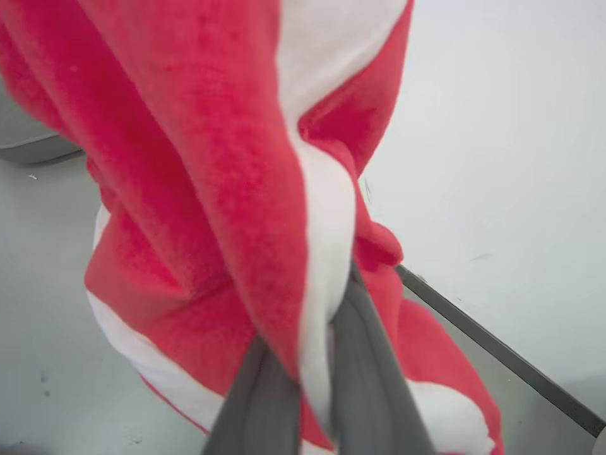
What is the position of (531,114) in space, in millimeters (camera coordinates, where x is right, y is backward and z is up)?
(303, -400, 149)

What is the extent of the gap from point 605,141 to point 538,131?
2.85 inches

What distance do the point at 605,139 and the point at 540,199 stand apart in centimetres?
10.4

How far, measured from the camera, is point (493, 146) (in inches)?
17.62

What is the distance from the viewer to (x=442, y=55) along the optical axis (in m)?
0.46

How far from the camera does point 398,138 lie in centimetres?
50.7

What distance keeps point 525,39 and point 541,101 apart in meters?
0.08

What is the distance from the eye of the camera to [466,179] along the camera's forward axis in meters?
0.47

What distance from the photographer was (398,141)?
0.51m

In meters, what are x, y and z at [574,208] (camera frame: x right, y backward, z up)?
(0.359, -0.399, 0.025)

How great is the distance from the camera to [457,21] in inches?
16.95

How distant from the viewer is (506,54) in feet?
1.30

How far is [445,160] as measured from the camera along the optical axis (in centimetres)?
48.4

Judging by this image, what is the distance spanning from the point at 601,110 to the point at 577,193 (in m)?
0.10

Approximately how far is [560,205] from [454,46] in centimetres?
26.9

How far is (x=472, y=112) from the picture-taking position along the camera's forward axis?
457mm

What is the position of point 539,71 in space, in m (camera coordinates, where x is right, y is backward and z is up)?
(0.295, -0.375, 0.194)
